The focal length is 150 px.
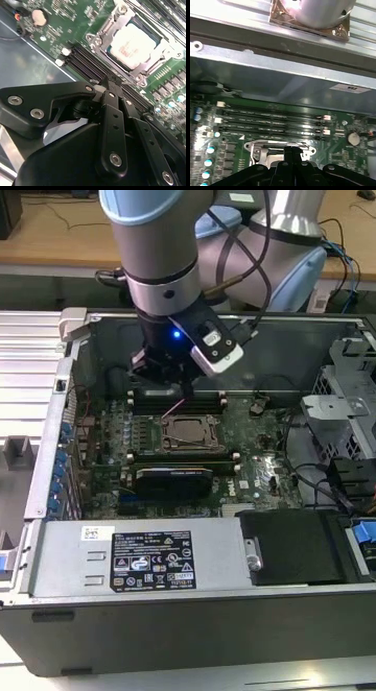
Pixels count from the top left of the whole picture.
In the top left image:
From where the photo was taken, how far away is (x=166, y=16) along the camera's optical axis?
0.154m

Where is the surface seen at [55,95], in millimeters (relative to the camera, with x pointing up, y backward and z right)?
(-1, -88, -21)

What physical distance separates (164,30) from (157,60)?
0.109 ft

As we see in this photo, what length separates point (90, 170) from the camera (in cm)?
6.1

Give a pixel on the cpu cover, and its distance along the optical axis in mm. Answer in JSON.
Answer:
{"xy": [153, 64], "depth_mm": 180}

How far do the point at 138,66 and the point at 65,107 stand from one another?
122 millimetres

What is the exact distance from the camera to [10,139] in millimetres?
67

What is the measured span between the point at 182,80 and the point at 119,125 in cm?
14.3

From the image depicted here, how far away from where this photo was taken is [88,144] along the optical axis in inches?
2.86

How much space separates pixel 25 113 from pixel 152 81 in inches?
6.73

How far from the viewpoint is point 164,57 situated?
17.3cm

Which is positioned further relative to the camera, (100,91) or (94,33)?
(94,33)

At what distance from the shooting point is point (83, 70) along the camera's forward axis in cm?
22.3

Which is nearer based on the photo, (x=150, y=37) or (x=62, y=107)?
(x=62, y=107)

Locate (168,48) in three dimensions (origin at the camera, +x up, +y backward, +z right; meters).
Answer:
(0.049, -0.166, 0.084)

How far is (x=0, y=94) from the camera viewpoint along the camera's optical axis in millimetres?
71

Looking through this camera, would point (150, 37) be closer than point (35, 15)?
Yes

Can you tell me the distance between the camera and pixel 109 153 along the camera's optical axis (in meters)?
0.063
